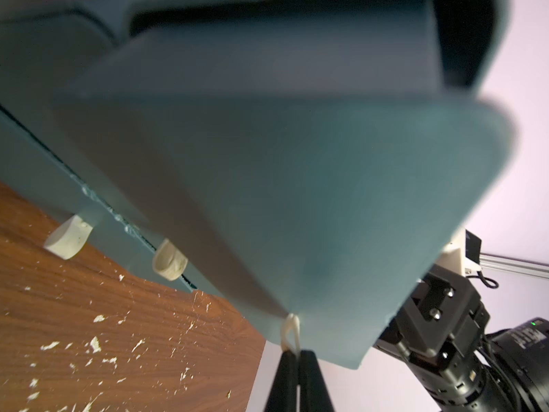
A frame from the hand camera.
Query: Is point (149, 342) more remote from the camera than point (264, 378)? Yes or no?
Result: No.
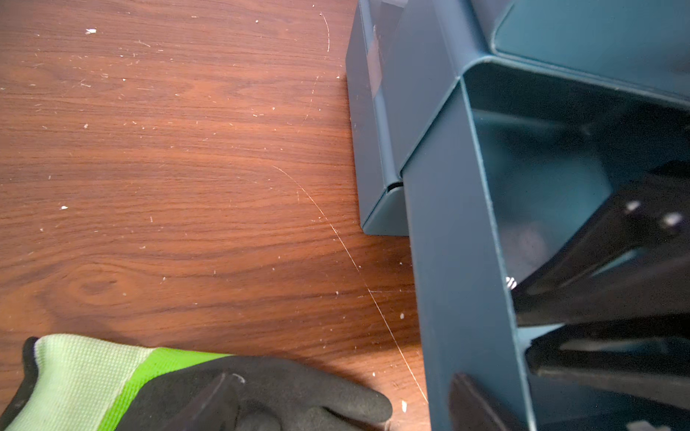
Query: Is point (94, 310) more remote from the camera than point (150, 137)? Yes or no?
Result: No.
